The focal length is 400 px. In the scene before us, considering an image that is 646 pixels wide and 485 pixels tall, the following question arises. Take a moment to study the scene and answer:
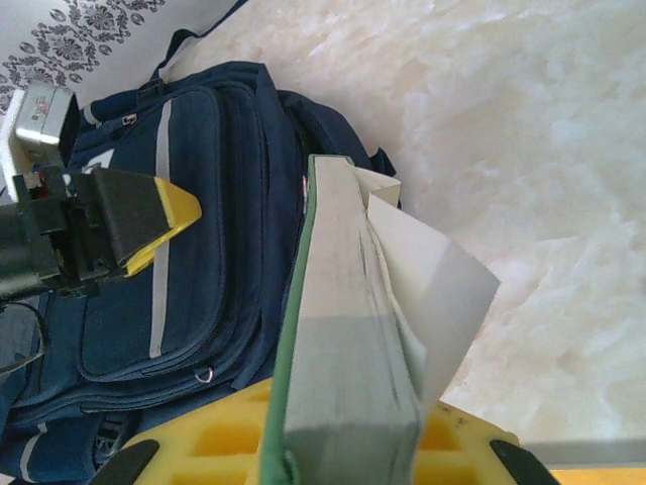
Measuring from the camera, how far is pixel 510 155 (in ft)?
0.84

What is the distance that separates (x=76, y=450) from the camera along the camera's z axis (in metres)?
0.31

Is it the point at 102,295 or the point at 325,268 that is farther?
the point at 102,295

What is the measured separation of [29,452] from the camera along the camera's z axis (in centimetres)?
33.2

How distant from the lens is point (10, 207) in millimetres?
211

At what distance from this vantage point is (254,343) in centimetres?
24.6

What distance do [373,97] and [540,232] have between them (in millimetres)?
167

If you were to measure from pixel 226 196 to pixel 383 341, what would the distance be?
0.740ft

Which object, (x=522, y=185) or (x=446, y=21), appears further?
(x=446, y=21)

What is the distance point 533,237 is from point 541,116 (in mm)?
81

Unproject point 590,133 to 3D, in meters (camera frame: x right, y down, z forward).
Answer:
(0.161, -0.068, 0.237)

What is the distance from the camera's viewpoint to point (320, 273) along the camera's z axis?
0.258 feet

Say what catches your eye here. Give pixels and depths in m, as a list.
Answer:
- green-covered book (338, 333): 0.065 m

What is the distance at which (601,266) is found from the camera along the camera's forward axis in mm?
218

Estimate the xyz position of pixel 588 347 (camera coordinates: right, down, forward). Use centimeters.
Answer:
(14.3, 5.4, 21.1)

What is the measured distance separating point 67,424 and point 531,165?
1.336 ft

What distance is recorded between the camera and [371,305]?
7.1cm

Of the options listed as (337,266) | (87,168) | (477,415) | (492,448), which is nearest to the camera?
(492,448)
